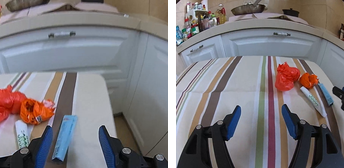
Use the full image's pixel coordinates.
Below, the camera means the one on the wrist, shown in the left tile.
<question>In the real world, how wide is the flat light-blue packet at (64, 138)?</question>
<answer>roughly 2.0cm</answer>
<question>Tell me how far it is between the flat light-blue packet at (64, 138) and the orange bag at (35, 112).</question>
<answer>roughly 5.8cm</answer>
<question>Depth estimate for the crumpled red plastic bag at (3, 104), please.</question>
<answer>roughly 17.3cm</answer>
